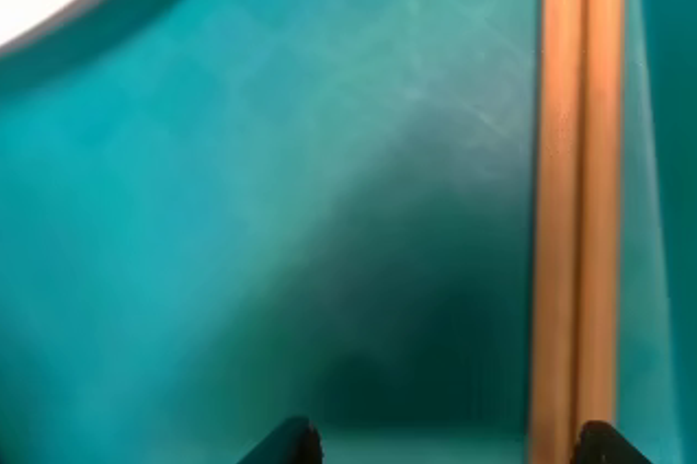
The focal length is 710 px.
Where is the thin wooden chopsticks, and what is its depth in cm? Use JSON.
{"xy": [577, 136], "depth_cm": 12.3}
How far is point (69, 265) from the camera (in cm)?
12.9
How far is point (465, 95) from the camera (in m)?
0.128
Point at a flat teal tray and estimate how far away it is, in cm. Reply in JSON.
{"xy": [296, 202], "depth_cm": 12.8}
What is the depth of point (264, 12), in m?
0.129
